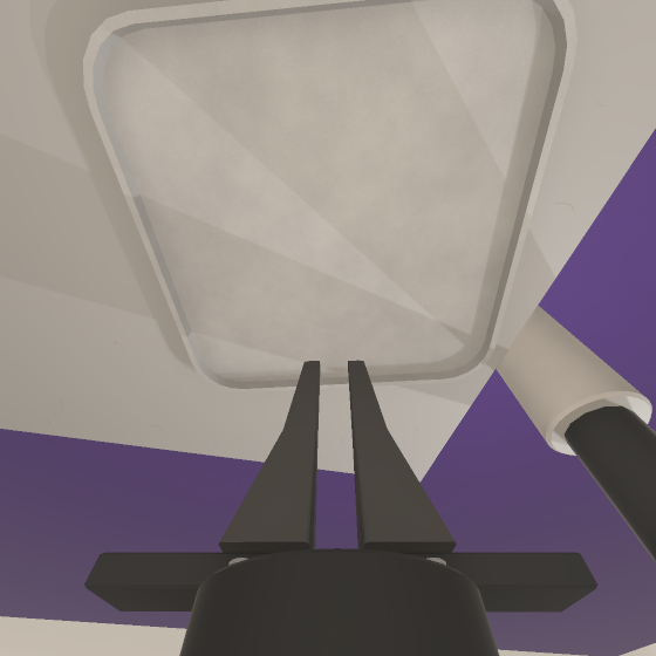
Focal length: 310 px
Fingertip proximity: the surface at (562, 199) or the tray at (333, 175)?

The tray

Quick check: fingertips to the surface at (50, 9), along the approach axis, how far, in inches?

Roughly 4.7 inches

What lateral correction lines the TCP up with the surface at (50, 9), in inches?

5.5 inches to the left

Estimate the distance between the fingertips and the surface at (9, 77). [inches]

Roughly 9.1 inches

